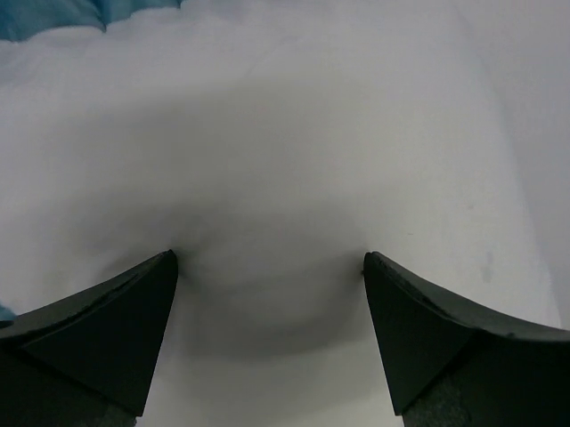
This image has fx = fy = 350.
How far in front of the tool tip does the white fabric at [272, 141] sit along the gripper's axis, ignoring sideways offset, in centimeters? 4.5 centimeters more.
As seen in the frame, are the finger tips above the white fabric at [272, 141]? No.
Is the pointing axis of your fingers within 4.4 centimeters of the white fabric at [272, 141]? Yes
